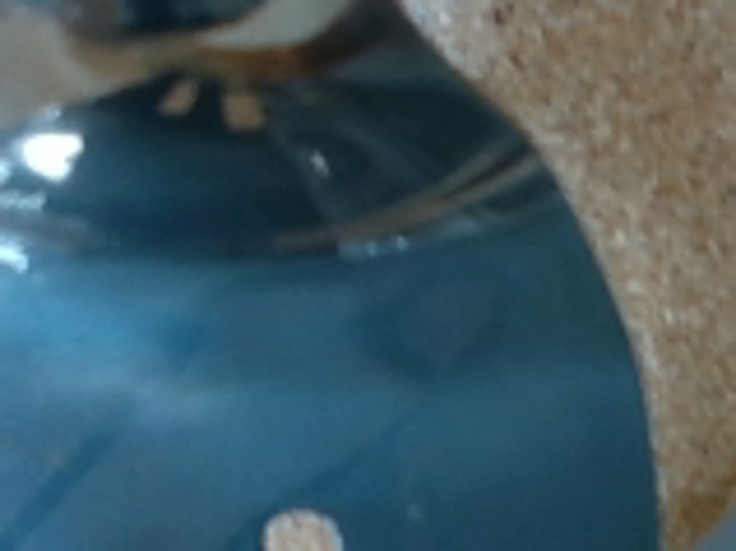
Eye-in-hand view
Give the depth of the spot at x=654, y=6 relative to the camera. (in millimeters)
About 153 millimeters from the camera.
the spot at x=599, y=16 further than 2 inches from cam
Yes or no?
Yes
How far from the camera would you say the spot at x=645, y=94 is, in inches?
I'd say 6.1 inches.
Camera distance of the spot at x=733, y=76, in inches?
That's 6.0 inches.
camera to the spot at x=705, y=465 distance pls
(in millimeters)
The camera is 162 millimeters from the spot at x=705, y=465.
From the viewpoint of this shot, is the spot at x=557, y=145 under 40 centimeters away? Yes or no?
Yes
